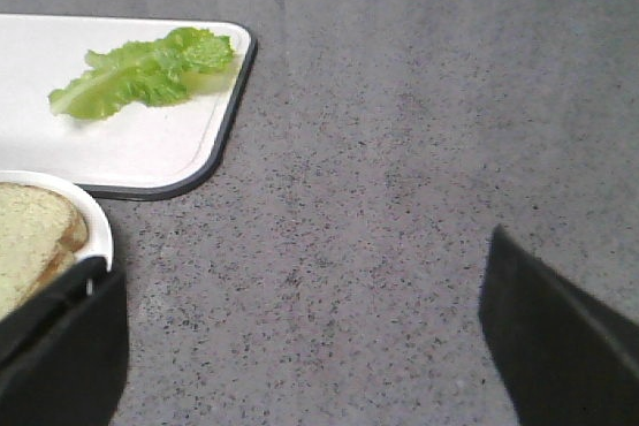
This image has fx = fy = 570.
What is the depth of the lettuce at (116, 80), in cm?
45.3
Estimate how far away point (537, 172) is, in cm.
40.1
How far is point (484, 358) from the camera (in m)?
0.30
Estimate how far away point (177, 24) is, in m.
0.57
